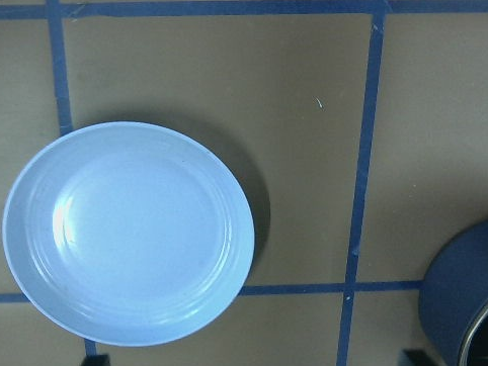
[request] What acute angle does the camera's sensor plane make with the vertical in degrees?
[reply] 70°.
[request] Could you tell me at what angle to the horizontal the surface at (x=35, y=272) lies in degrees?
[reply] 43°.
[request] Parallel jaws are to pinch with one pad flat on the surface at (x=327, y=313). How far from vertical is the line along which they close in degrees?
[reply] 0°.
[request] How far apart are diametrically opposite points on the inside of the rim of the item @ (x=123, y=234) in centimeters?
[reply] 19.5 centimetres.
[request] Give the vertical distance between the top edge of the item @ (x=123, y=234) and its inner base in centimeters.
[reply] 1.9 centimetres.
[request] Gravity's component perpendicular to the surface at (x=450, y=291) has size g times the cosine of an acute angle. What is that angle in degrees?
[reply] 90°.
